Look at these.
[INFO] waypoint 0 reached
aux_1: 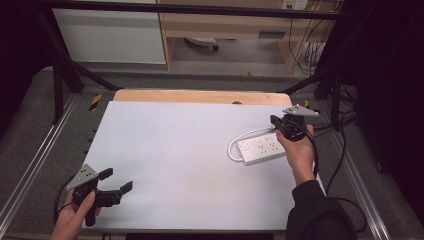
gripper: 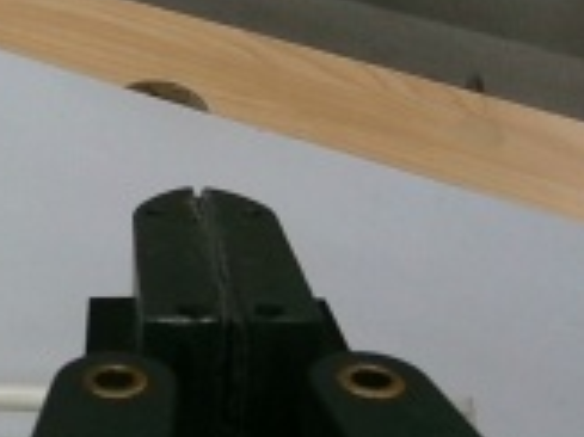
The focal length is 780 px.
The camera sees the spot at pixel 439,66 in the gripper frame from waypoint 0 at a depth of 1.565 m.
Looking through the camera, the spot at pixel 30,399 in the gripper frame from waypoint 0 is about 0.202 m away.
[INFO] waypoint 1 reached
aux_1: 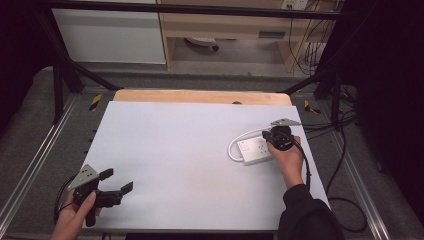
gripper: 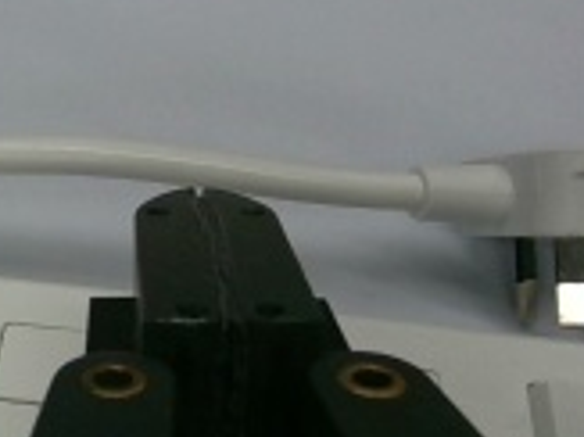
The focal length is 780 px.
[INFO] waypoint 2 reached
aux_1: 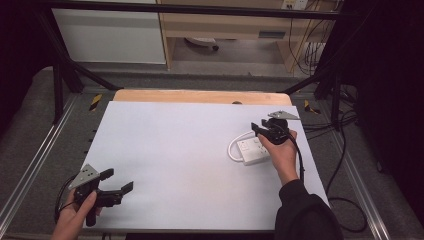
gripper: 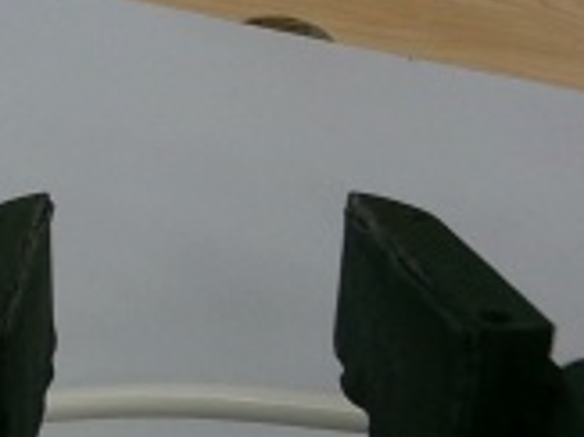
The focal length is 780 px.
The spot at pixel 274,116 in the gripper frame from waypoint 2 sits 0.268 m from the camera.
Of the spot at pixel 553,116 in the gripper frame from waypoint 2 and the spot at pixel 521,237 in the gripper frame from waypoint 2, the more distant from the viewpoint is the spot at pixel 553,116 in the gripper frame from waypoint 2.
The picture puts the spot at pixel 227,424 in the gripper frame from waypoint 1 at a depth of 0.079 m.
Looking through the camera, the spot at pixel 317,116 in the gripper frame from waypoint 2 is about 0.270 m away.
